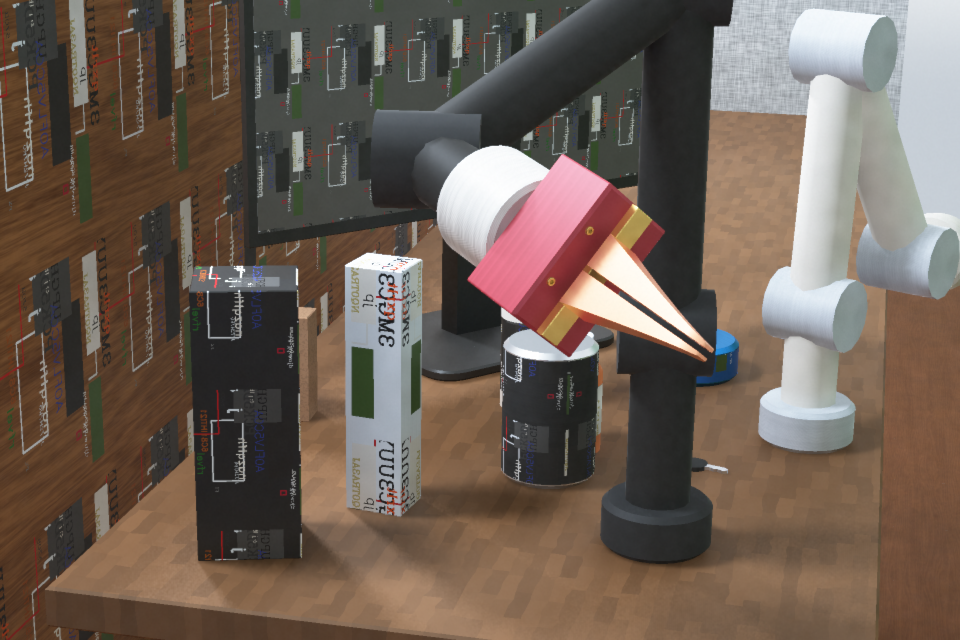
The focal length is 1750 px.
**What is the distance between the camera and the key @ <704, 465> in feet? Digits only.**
4.6

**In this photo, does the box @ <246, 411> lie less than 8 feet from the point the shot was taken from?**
yes

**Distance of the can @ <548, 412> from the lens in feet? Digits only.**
4.4

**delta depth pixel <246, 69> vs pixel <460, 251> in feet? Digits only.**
1.5

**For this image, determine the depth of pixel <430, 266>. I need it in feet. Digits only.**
6.5

